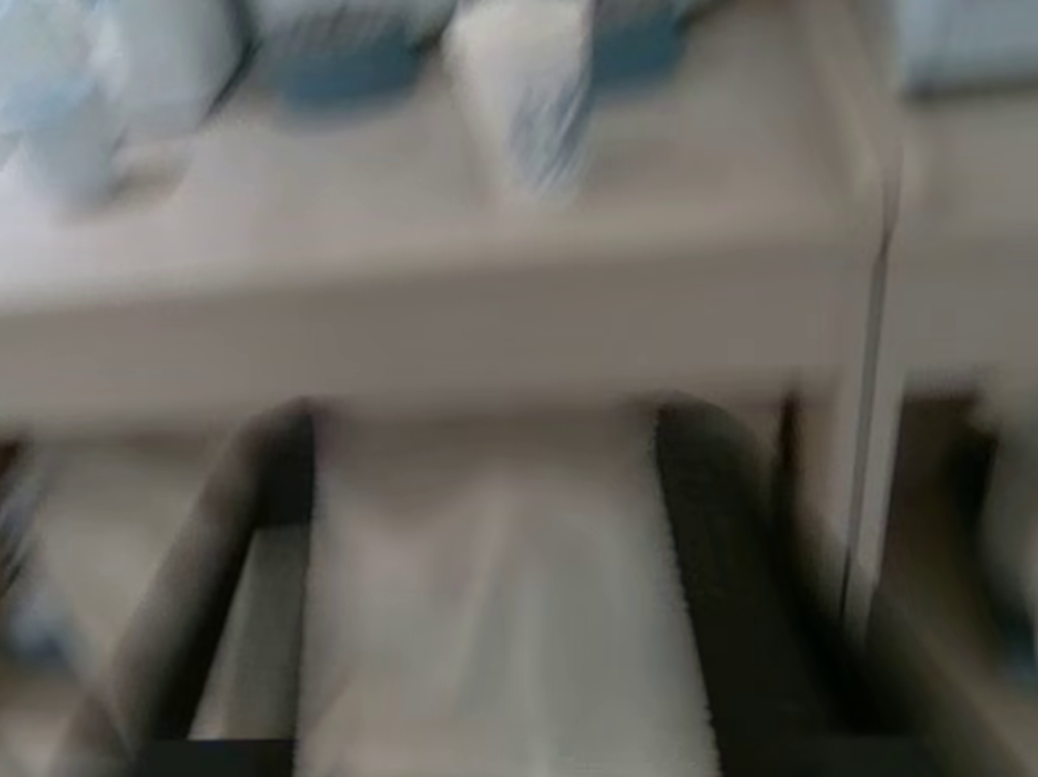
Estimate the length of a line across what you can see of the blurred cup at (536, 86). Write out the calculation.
True size ≈ 7.3 cm
Edge pixels: (454, 82), (591, 89)
Size in pixels = √((591 − 454)² + (89 − 82)²) = 137 px
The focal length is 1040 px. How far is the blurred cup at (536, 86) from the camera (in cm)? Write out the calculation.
Distance = focal length × true size / size in pixels = 1040 × 7.3 / 137 = 55.4 cm
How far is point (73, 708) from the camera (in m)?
1.029
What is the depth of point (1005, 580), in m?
0.866
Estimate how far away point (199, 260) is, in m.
0.622
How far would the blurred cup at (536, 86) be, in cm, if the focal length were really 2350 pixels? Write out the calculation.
Distance = focal length × true size / size in pixels = 2350 × 7.3 / 137 = 125.2 cm
